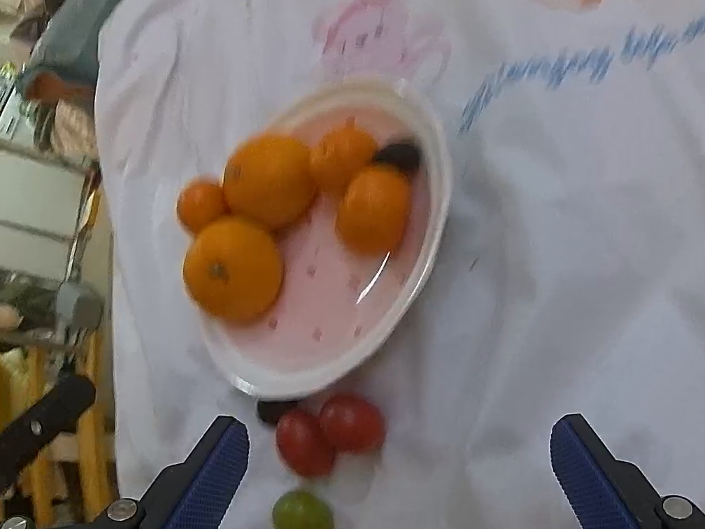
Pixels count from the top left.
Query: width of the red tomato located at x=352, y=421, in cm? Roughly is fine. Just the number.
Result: 3
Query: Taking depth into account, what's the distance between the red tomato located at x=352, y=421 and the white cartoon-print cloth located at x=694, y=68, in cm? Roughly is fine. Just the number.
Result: 24
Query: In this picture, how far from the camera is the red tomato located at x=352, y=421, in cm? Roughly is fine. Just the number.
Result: 20
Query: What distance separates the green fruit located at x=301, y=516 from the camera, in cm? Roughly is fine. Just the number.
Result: 20
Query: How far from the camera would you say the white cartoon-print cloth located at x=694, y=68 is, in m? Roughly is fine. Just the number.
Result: 0.15
